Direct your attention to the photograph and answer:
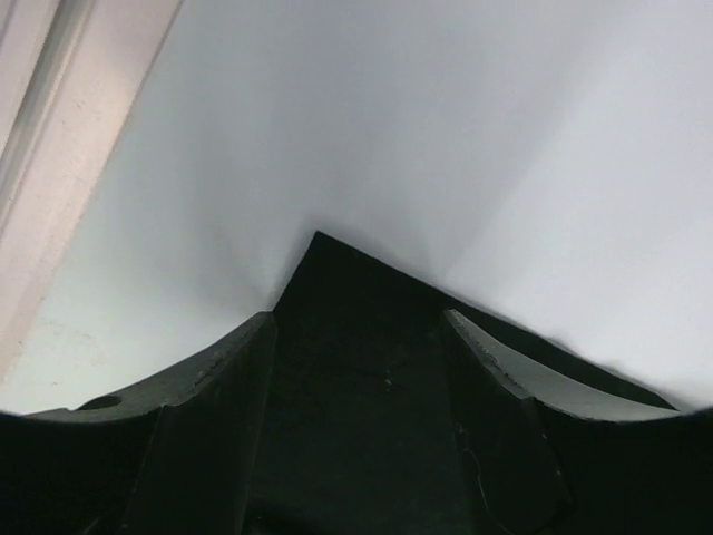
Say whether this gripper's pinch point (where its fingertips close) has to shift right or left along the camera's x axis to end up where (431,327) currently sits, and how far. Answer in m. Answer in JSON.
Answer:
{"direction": "right", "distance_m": 0.028}

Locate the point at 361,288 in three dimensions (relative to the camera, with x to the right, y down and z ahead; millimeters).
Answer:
(0, 6, 151)

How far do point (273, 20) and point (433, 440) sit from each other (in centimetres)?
16.3

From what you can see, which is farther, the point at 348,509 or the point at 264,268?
the point at 348,509

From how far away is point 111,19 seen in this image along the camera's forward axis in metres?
0.113

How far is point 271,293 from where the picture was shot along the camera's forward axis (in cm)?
14.9

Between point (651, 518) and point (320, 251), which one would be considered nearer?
point (651, 518)

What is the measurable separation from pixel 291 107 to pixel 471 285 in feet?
0.277

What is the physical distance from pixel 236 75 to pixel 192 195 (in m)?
0.038

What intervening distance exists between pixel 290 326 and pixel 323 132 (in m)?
0.067

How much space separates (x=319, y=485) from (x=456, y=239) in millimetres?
121

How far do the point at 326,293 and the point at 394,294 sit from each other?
0.024 meters

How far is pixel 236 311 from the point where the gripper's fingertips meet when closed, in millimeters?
41

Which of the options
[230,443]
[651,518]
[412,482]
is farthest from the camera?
[412,482]

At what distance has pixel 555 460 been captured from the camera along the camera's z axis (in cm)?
6.4

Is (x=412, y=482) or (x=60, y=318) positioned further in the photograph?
(x=412, y=482)

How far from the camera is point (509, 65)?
0.126 metres

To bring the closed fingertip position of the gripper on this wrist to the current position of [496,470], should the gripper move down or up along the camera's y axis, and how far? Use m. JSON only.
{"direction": "down", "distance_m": 0.025}

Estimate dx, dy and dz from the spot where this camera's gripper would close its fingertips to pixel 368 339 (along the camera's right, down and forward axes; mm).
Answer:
(5, 7, 10)

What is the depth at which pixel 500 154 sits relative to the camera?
0.448 feet

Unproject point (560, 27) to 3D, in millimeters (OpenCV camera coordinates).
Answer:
(57, -70, 123)

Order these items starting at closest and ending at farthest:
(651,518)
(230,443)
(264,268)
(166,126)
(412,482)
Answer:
(651,518) → (230,443) → (166,126) → (264,268) → (412,482)

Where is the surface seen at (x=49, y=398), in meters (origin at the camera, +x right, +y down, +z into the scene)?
(-0.114, 0.047, 0.158)

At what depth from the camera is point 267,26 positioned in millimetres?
117

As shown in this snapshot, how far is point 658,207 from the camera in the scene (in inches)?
5.85

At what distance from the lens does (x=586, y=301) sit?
162 mm

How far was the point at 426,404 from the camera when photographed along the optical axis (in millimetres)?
174
